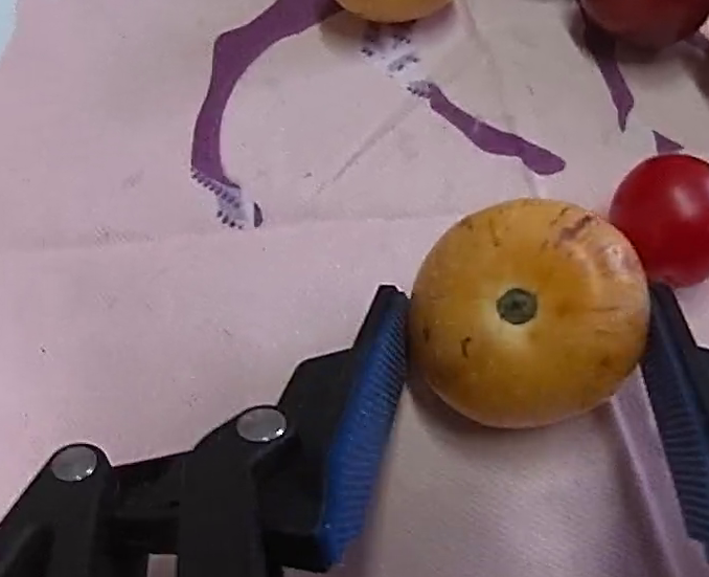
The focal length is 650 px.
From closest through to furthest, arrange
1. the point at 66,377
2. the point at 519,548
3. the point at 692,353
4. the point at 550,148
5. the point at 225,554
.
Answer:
the point at 225,554, the point at 692,353, the point at 519,548, the point at 66,377, the point at 550,148

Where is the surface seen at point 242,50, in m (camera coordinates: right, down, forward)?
(-0.035, -0.066, 0.177)

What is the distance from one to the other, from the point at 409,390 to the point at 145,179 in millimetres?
84

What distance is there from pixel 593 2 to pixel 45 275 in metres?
0.163

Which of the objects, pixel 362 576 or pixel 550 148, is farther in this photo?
pixel 550 148

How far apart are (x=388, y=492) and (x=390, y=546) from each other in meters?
0.011

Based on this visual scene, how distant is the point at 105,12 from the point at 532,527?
0.191 m

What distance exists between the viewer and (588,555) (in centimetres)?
11.2

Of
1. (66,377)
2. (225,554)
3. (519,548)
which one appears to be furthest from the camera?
(66,377)

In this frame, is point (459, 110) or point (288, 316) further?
point (459, 110)

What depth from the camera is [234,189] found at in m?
0.156

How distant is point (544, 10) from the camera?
17.7 cm

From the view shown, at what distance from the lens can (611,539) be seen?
0.370 feet

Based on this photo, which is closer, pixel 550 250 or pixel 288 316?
pixel 550 250

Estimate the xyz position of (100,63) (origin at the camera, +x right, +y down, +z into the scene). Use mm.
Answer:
(-81, -62, 178)

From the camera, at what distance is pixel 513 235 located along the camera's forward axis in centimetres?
10.9

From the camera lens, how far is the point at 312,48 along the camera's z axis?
0.576 ft

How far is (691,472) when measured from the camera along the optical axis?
76 millimetres

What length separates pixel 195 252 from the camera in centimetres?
14.9

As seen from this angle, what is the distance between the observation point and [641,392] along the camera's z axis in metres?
0.125

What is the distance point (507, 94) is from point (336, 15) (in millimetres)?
59

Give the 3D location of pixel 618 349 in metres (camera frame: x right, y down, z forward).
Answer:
(0.043, 0.011, 0.102)
